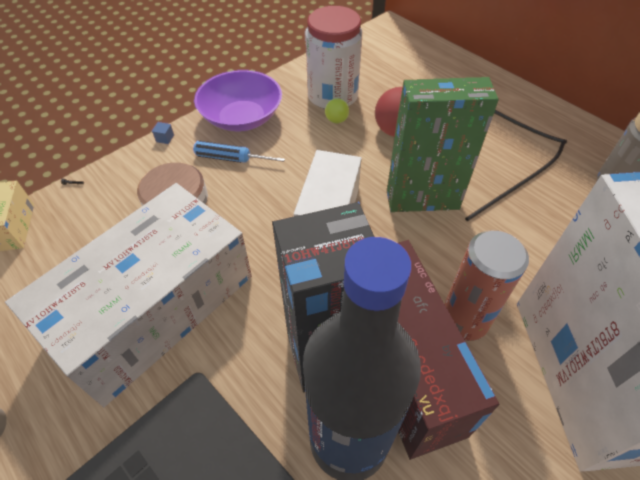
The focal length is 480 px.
Looking at this photo, what's the depth of the jar @ (333,55)? Roughly is fine. 26 in
Looking at this photo, what's the depth of the screwdriver @ (226,152)? Roughly is fine. 26 in
Looking at this photo, what's the depth of the box @ (134,292)? Roughly is fine. 18 in
